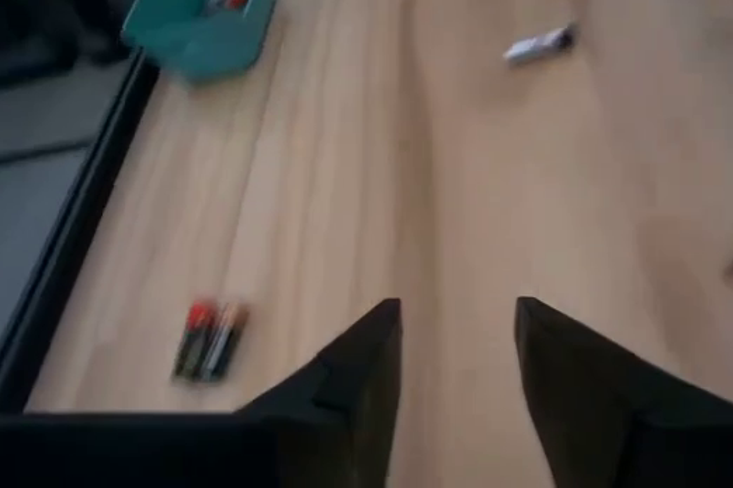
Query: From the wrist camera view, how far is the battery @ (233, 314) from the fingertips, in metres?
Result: 0.201 m.
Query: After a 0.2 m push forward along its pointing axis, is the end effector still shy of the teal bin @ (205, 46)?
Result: Yes.
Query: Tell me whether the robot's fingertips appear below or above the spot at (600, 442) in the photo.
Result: In the photo, the robot's fingertips are above the spot at (600, 442).
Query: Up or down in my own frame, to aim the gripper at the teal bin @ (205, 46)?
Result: Move up.
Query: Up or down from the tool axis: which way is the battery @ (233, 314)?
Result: Go down.
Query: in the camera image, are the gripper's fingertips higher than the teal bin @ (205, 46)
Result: No.
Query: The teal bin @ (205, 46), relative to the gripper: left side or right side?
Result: Left, no doubt.
